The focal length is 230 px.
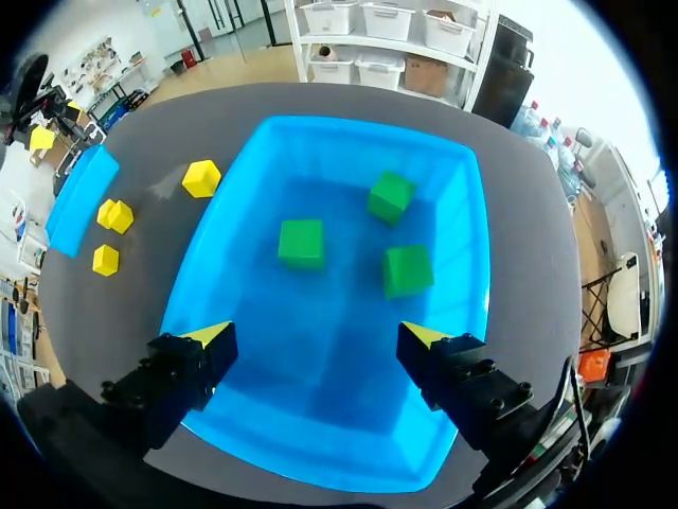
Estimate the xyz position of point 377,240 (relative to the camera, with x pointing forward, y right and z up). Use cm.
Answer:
(18.2, 4.3, 0.6)

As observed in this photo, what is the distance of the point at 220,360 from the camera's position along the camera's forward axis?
0.270 feet

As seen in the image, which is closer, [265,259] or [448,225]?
[448,225]

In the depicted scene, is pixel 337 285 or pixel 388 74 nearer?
pixel 337 285

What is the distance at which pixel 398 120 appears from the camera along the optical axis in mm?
247

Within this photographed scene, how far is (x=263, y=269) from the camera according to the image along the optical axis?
180 millimetres

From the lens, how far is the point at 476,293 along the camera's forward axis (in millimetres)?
102

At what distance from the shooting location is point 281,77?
1661mm

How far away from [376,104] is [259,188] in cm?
21.7

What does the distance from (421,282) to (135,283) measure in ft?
0.977

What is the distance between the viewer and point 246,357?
0.154 m

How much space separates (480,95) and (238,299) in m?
1.502

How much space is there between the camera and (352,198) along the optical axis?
19.8cm

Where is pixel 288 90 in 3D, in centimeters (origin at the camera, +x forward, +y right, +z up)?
(30.0, -6.1, 25.8)

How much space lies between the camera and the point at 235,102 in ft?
1.005

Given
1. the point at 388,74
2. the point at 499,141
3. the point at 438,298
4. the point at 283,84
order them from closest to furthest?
1. the point at 438,298
2. the point at 499,141
3. the point at 283,84
4. the point at 388,74

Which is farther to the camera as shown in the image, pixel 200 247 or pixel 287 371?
pixel 287 371

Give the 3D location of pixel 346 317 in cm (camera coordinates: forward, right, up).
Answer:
(16.2, 1.6, -5.2)

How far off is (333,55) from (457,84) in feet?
2.955

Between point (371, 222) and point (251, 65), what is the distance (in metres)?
2.902

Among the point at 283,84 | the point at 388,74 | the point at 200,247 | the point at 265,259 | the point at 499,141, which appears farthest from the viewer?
the point at 388,74

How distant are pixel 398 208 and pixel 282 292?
11.0 cm

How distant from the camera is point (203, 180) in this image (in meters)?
0.205
